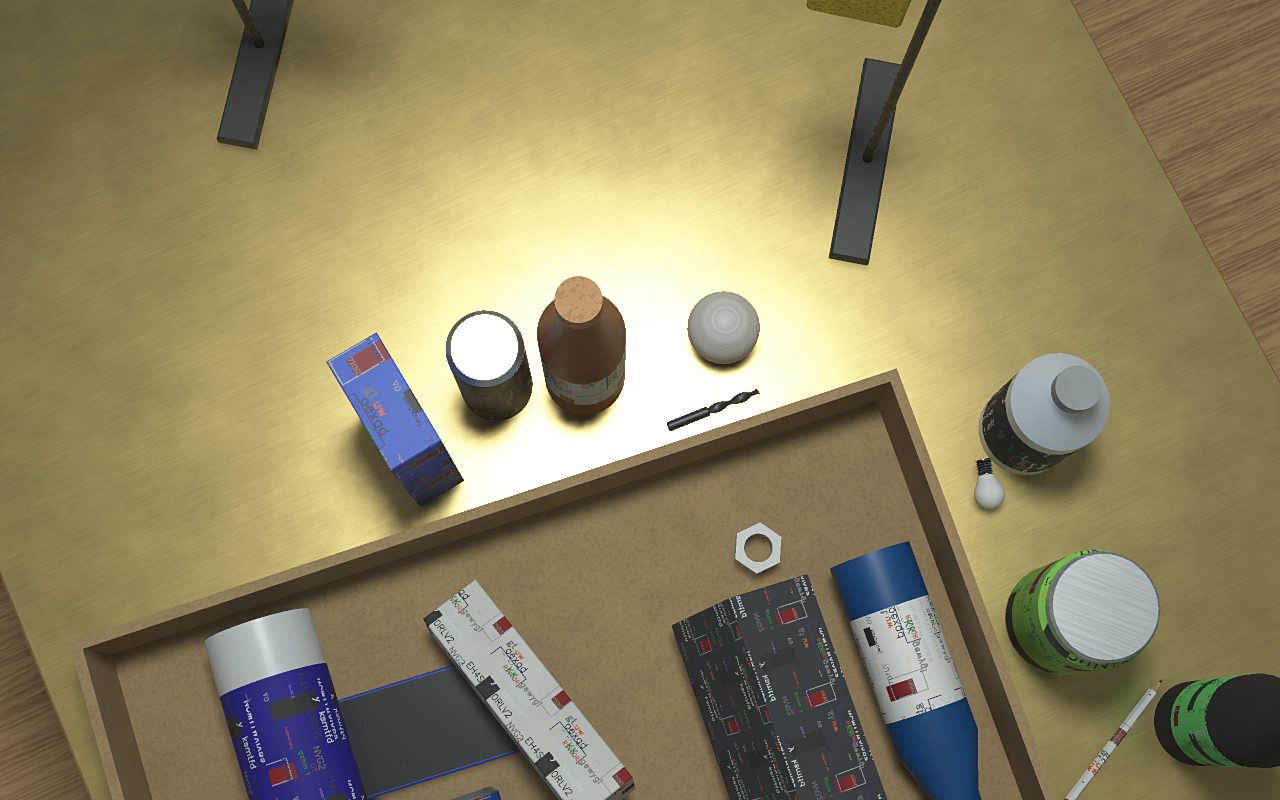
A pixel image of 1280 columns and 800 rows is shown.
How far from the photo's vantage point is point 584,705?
1283 mm

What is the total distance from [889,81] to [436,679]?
0.56 metres

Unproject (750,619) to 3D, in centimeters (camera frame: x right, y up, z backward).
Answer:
(7.3, -14.5, -118.6)

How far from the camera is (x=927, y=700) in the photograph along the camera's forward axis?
4.028 feet

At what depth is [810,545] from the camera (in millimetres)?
1307

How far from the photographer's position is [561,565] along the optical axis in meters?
1.30

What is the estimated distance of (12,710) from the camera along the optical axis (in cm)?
195.0

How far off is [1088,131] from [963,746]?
0.48 m

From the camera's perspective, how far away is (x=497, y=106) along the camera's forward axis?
1.37 meters

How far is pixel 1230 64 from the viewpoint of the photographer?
2111 millimetres

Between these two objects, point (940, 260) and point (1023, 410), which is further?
point (940, 260)

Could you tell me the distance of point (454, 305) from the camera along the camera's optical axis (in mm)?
1341

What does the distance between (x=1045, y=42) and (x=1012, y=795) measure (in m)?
0.57

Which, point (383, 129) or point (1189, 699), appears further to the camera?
point (383, 129)

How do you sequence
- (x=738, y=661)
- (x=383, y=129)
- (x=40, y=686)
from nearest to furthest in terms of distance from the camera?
(x=738, y=661) < (x=383, y=129) < (x=40, y=686)

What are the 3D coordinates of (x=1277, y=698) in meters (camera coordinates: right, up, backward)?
(0.394, -0.184, -1.105)

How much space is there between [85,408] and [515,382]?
34.0 centimetres
